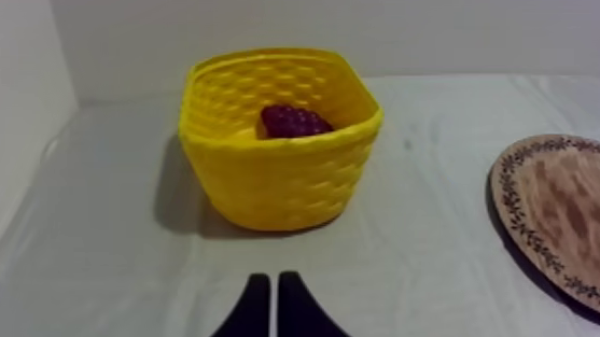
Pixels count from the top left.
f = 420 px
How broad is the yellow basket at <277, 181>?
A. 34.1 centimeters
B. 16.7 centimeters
B
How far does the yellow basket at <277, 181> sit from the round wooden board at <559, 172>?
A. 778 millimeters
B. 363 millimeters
B
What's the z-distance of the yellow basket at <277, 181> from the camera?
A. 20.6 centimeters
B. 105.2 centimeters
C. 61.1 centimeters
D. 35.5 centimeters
D
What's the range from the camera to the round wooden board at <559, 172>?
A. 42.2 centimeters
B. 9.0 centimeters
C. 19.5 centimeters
A
